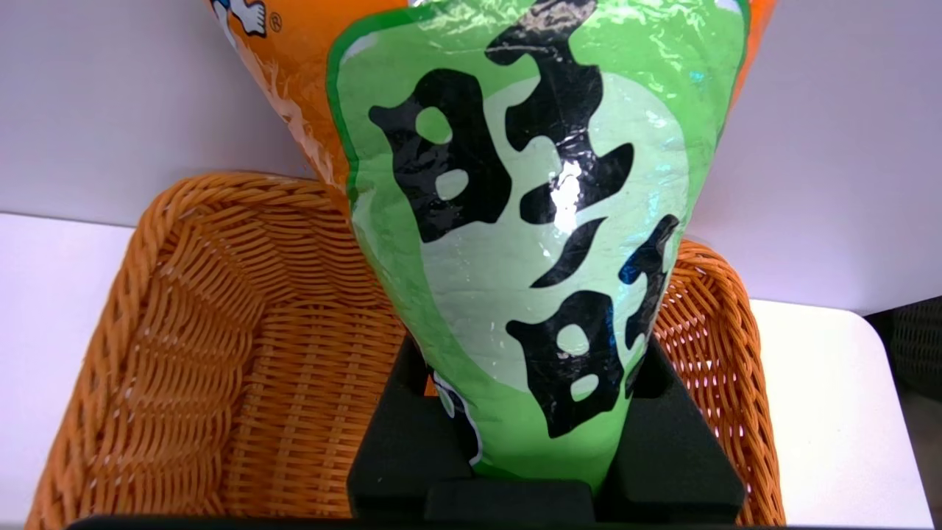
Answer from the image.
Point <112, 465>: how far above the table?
It's 7.3 cm up.
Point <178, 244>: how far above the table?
It's 8.0 cm up.
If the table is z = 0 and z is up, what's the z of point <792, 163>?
It's 15.3 cm up.
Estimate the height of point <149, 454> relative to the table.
It's 5.9 cm up.
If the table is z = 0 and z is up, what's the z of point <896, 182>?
It's 15.1 cm up.
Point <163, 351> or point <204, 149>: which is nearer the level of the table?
It's point <163, 351>.
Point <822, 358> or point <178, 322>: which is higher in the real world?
It's point <178, 322>.
